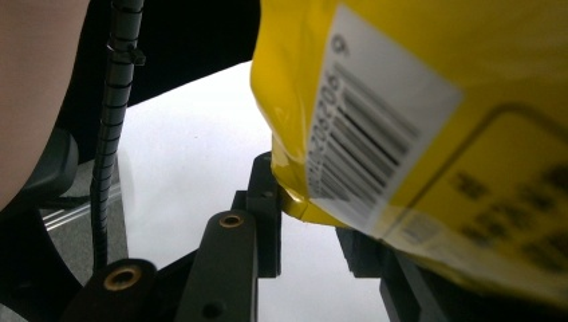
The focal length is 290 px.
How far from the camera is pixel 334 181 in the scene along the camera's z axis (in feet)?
0.215

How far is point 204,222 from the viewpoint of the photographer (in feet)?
0.794

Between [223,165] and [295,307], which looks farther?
[223,165]

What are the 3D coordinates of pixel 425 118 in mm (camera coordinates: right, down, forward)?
(20, -6, 42)

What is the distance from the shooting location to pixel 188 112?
1.124ft

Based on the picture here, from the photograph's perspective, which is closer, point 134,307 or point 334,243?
point 134,307

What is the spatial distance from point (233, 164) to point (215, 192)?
0.111 feet

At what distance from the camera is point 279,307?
0.623 feet

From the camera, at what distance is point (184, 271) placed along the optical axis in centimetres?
6.9

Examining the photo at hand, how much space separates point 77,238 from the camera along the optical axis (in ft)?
3.427

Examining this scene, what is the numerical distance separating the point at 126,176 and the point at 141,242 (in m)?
0.084

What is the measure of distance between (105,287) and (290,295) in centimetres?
15.6

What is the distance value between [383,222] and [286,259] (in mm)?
162

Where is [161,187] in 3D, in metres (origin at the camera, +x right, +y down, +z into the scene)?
(-0.115, 0.025, 0.275)

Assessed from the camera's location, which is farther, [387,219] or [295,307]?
[295,307]

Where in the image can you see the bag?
(429, 134)

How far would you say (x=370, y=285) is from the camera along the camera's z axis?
19.0cm

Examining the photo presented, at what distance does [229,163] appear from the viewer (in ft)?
0.919
